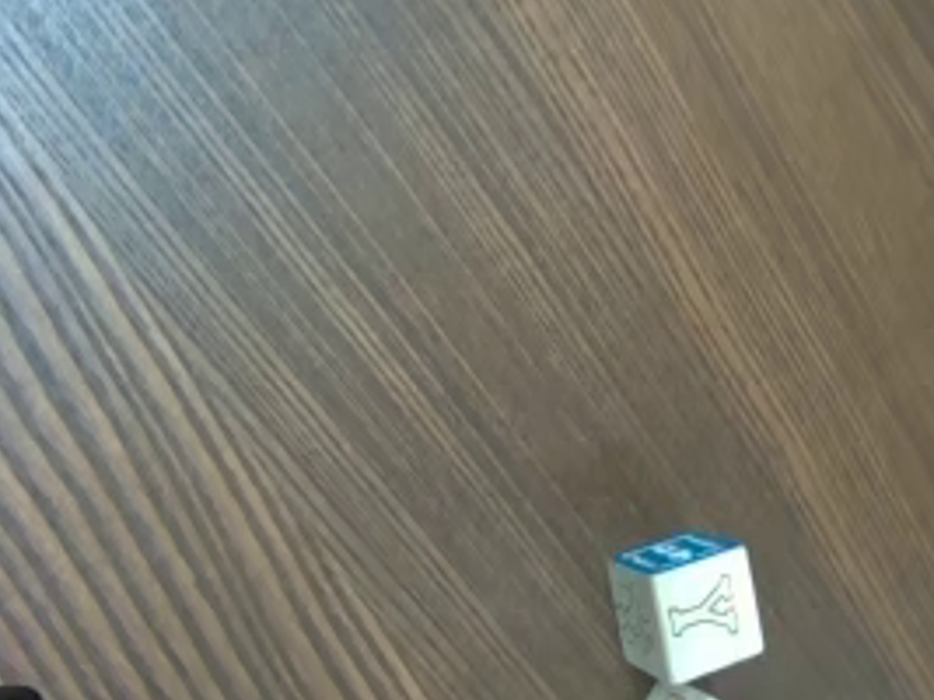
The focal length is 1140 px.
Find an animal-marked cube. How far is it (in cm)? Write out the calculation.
Pixel: (690, 624)
Edges: (672, 535), (699, 676)
Size in pixels = sqrt((699 - 672)^2 + (676 - 535)^2) = 144 px
Physical size: about 3.8 cm
Depth = focal length * physical size / size in pixels = 1140 * 3.8 / 144 = 30.1 cm
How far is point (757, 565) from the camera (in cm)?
34.2
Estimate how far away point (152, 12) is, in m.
0.272
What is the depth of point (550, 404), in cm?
31.5
